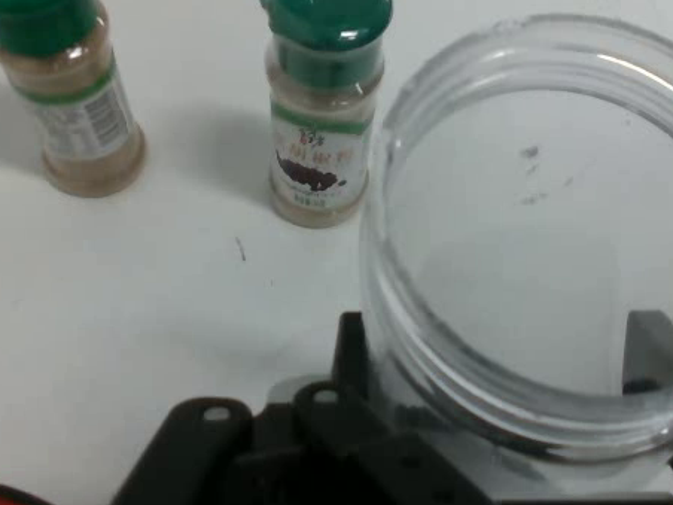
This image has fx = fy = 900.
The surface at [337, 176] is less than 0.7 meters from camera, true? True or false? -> true
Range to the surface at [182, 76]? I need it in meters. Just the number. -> 0.375
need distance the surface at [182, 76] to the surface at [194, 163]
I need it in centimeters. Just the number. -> 4.3
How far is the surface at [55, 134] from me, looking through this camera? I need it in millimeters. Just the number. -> 313
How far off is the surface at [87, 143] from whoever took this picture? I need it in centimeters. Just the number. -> 31.8
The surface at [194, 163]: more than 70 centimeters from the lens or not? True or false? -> false
